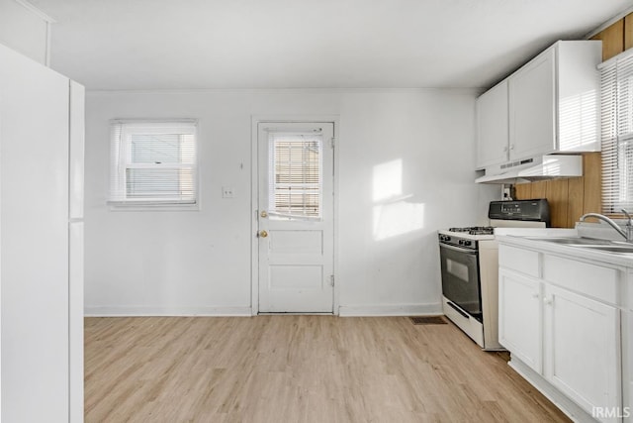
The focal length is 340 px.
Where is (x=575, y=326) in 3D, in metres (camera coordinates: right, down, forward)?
(1.36, 0.60, 1.78)

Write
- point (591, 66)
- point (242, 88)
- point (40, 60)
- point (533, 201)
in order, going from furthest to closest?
point (242, 88) → point (533, 201) → point (591, 66) → point (40, 60)

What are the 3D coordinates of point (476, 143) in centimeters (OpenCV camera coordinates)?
(173, -74, 366)

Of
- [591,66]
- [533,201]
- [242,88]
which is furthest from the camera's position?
[242,88]

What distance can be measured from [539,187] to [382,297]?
6.03 ft

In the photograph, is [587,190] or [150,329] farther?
[150,329]

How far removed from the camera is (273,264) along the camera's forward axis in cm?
368

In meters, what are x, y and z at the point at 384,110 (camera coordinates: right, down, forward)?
(0.73, -1.09, 3.67)

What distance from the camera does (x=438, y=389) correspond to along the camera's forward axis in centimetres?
217

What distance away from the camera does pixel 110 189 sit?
12.1 ft

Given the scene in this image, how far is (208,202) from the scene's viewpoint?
12.0 ft

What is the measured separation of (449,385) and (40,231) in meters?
2.36

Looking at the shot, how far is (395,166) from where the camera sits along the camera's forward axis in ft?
12.0

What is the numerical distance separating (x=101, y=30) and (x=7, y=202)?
78.3 inches

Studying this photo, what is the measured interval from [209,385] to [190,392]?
0.12m

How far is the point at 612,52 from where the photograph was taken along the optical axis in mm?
2342

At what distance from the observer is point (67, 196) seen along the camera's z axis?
1272 mm

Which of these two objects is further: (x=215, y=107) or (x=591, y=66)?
(x=215, y=107)

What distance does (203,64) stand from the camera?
3.02 m

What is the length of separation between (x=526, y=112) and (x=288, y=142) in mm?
2214

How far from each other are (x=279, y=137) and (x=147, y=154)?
1.44 metres

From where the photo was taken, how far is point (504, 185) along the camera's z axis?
11.8 ft
